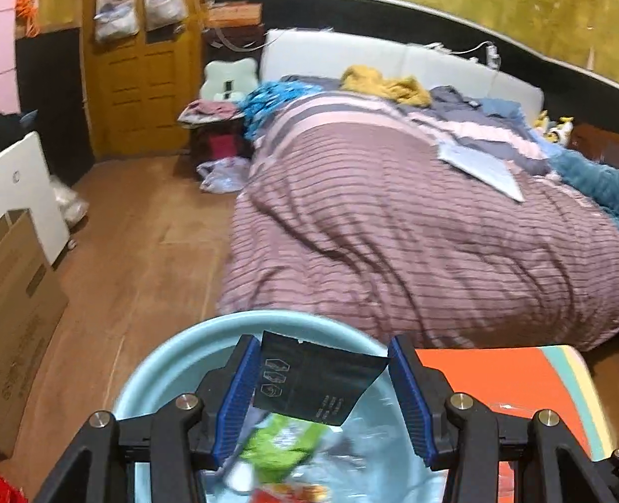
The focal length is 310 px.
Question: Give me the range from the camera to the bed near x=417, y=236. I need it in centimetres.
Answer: 54.4

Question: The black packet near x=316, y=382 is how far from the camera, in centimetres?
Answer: 12.3

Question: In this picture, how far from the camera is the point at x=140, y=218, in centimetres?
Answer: 147.7

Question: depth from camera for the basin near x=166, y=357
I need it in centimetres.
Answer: 24.3

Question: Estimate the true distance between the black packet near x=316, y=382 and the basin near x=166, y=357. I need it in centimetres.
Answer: 18.3

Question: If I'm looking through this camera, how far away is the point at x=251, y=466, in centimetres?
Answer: 23.4

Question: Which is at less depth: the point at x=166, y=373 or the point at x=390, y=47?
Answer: point at x=166, y=373

